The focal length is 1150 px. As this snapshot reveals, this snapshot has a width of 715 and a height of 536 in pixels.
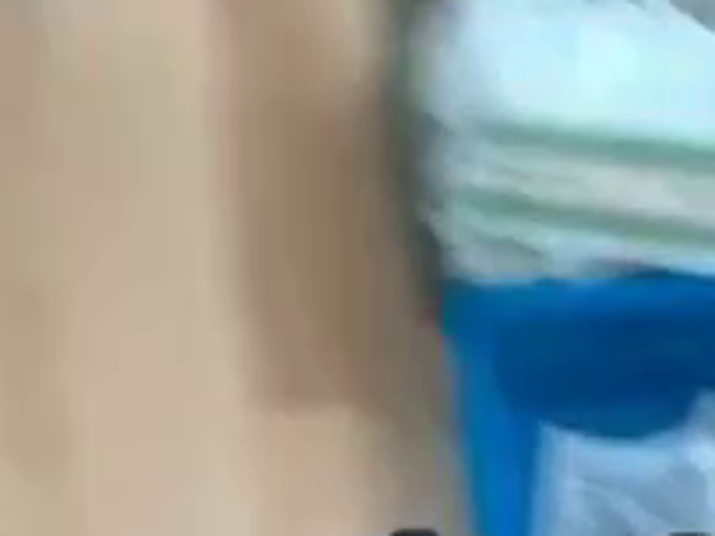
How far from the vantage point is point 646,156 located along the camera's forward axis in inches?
11.04

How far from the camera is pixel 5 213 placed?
11.89 inches

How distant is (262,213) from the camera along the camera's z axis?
31.5 centimetres

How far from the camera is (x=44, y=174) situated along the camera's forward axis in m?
0.308

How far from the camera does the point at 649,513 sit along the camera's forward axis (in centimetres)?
29.0

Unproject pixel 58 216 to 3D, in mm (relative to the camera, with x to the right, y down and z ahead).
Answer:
(-76, -12, 304)

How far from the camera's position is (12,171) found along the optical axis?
307 millimetres

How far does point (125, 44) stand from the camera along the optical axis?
32.9cm

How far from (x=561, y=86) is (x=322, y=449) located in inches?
4.32

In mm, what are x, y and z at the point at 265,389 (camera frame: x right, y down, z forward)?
(-23, 31, 295)

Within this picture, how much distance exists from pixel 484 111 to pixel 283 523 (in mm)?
115

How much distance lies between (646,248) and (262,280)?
10.1 cm

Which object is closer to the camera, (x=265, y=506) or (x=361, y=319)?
(x=265, y=506)

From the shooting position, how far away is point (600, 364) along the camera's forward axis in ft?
0.935

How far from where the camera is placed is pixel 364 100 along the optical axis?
33.6cm

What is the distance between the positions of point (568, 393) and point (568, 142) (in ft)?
0.211

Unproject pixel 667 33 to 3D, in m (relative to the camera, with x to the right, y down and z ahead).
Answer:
(0.077, -0.058, 0.285)

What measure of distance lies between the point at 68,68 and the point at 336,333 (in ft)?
0.335

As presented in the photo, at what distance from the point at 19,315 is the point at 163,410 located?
0.043 meters

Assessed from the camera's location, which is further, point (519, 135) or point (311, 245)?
point (311, 245)
